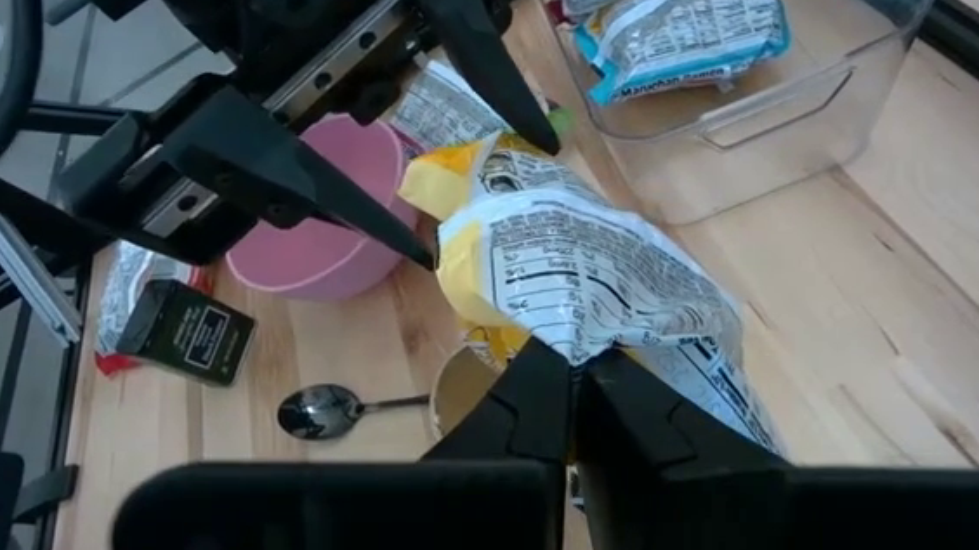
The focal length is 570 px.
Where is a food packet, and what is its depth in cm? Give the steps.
Position in the image: (696, 26)
Edges: (587, 59), (782, 8)
Apparent span = sqrt((782 - 587)**2 + (59 - 8)**2) = 202 px
Real span ~ 13.5 cm
Distance = focal length * real span / apparent span = 570 * 13.5 / 202 = 38.1 cm
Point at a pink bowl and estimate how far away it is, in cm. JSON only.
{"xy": [271, 257], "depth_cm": 42.7}
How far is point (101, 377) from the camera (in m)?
0.502
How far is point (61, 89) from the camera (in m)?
2.827
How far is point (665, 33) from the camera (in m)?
0.375
